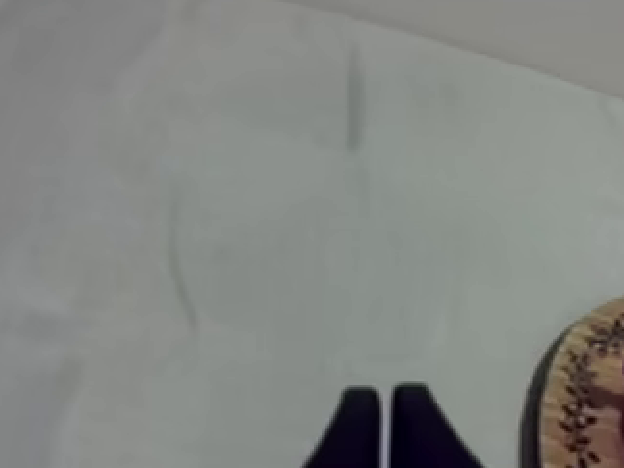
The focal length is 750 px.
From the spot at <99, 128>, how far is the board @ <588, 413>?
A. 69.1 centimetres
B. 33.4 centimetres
B. 33.4 centimetres
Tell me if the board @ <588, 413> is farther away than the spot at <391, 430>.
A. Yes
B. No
A. Yes
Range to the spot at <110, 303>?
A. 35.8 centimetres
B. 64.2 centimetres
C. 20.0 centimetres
A. 35.8 centimetres
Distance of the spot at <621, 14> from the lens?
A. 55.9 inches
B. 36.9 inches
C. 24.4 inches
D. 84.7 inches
C. 24.4 inches
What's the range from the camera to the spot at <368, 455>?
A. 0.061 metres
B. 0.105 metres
B. 0.105 metres
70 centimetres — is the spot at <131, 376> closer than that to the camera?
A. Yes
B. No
A. Yes
